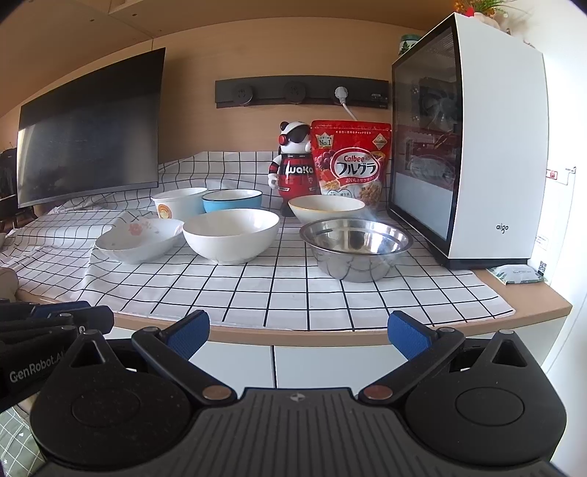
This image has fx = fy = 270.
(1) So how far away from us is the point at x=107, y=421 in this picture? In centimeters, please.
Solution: around 3.8 cm
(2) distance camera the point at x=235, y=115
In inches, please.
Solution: around 26.0 in
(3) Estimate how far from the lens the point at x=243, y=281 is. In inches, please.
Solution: around 14.6 in
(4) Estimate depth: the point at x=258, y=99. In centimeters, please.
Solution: around 63.5 cm
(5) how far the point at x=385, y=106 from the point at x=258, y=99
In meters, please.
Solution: around 0.336 m
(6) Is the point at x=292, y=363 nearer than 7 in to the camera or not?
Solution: no
